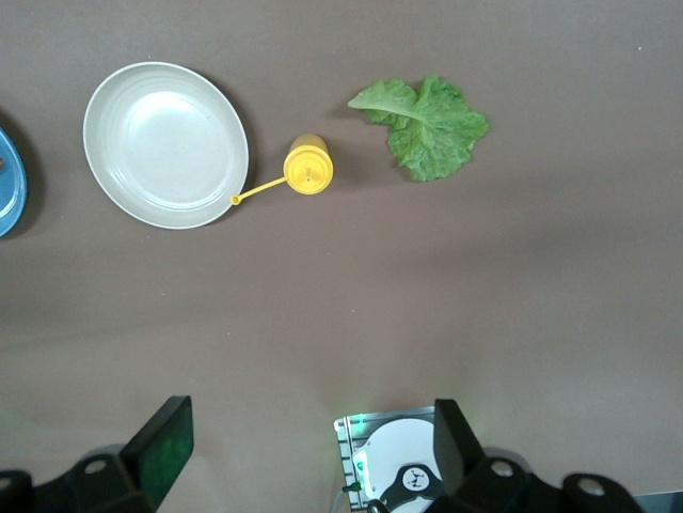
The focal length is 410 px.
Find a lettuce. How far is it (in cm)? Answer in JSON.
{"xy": [434, 130], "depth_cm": 50.3}
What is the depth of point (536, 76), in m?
0.499
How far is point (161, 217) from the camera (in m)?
0.541
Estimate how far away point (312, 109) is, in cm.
51.0
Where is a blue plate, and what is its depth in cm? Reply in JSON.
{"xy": [13, 176], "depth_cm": 51.9}
